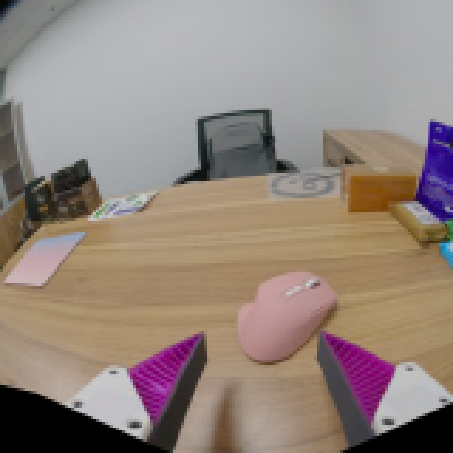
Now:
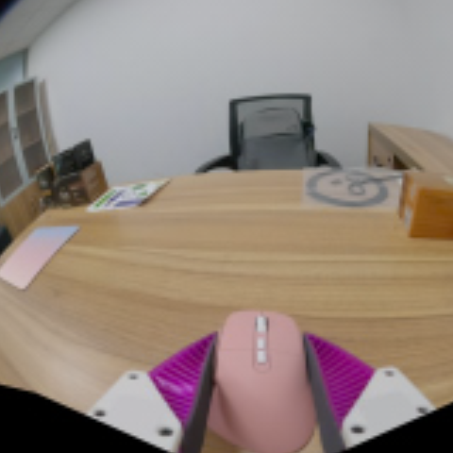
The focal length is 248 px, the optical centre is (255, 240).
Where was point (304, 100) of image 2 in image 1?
[264, 114]
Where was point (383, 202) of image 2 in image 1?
[330, 192]
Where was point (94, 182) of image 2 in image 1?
[91, 196]
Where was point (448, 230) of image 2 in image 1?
[380, 204]
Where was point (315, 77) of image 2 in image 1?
[274, 92]
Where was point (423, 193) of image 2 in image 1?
[354, 180]
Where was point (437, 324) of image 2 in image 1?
[370, 259]
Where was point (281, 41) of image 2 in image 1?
[242, 59]
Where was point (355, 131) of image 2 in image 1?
[312, 138]
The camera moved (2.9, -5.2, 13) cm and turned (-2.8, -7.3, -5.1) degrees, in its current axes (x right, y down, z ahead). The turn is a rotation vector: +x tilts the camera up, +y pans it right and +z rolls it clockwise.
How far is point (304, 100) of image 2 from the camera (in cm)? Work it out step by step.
Same point in image 1: (264, 114)
Lens distortion: too large to triangulate
Depth: about 107.7 cm
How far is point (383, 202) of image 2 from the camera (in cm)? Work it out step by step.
Same point in image 1: (330, 192)
Lens distortion: too large to triangulate
Depth: about 37.6 cm
